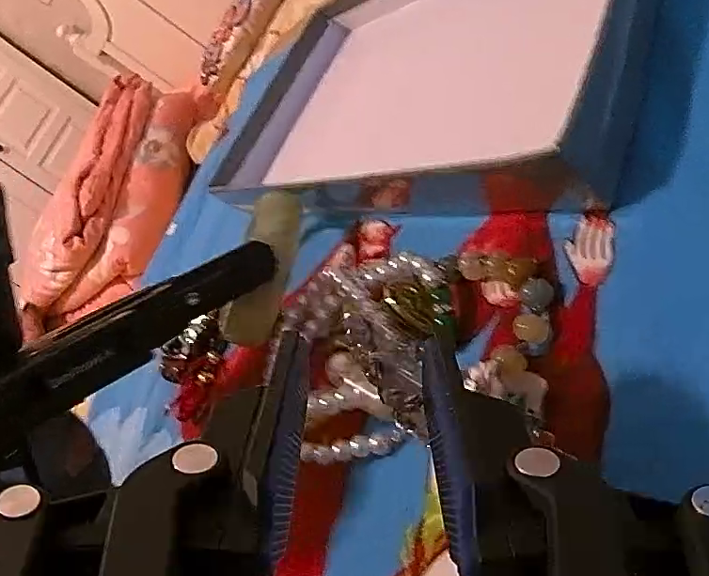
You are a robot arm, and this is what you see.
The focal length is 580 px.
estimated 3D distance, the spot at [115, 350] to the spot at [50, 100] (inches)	96.5
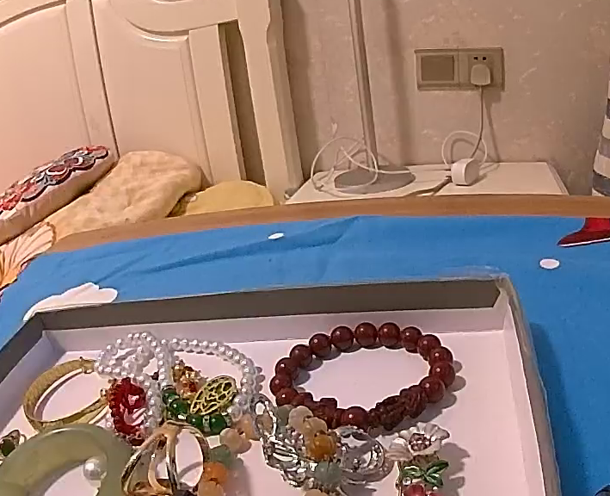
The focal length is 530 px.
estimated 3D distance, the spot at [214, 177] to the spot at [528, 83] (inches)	27.7
